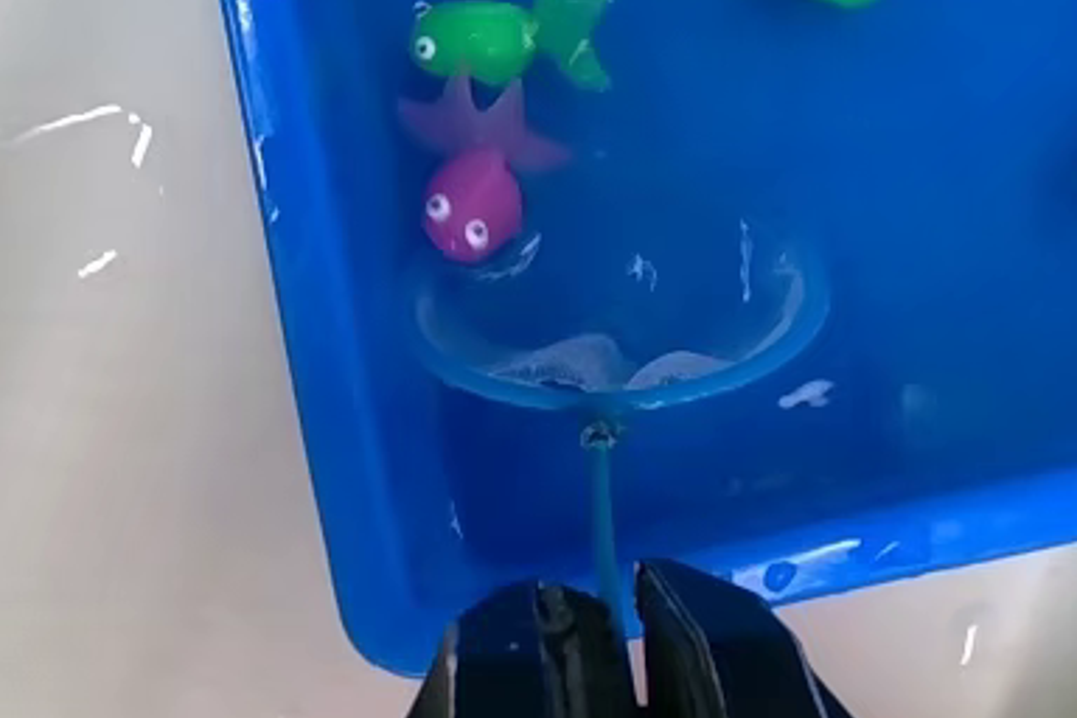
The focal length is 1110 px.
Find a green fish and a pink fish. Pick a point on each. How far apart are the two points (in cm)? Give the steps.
Green fish: pixel (506, 35), depth: about 19.5 cm
Pink fish: pixel (466, 197), depth: about 19.3 cm
Gap across the image: about 3.0 cm
Depth gap = 19.5 - 19.3 = 0.2 cm
Straight-line distance = sqrt(gap across the image^2 + depth gap^2) = sqrt(3.0^2 + 0.2^2) = 3.0 cm
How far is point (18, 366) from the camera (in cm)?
23.8
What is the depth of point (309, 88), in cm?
16.8
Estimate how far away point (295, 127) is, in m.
0.163
